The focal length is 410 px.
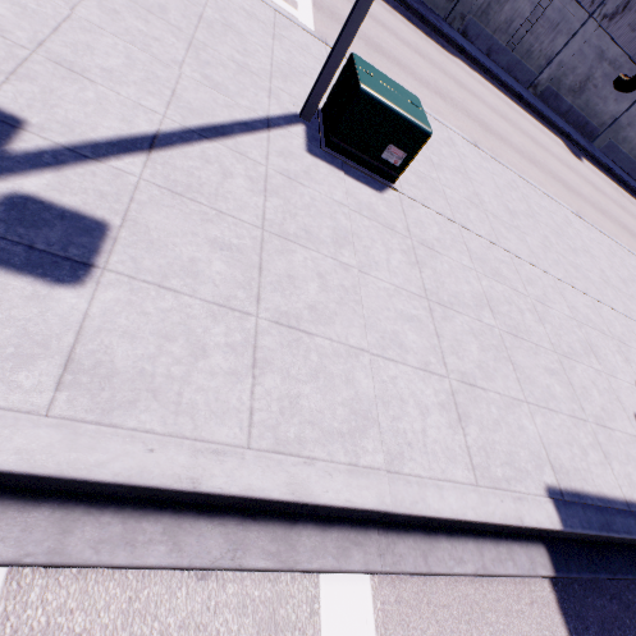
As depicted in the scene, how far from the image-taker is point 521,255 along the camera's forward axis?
8.48 meters

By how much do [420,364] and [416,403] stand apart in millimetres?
580

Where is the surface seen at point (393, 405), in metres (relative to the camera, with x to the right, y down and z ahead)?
(0.75, 0.87, 3.95)

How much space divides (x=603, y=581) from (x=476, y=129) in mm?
14124

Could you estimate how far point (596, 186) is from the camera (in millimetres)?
22574

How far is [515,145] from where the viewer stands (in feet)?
54.8

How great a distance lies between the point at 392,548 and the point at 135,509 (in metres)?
2.01

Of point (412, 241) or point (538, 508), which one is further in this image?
point (412, 241)

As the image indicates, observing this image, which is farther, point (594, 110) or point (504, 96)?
point (594, 110)

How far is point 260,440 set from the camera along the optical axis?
3.00 m

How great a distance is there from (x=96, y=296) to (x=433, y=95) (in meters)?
14.2

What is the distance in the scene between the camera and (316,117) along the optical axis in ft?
23.4

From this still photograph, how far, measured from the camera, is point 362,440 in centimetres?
347

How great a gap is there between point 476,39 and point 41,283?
33164 millimetres

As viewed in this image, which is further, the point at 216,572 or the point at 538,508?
the point at 538,508

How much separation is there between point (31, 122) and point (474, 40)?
31911 millimetres

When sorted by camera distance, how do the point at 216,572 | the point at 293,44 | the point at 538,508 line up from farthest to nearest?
the point at 293,44 → the point at 538,508 → the point at 216,572

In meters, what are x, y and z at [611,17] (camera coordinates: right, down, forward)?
(18.96, -19.27, 27.14)

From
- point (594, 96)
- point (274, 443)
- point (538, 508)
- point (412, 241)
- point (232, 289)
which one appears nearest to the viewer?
point (274, 443)

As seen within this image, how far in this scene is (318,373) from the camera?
369cm

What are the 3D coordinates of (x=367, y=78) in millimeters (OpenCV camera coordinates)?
(752, -3495, 6270)

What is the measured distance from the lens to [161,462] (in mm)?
2553

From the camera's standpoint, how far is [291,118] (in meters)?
6.60
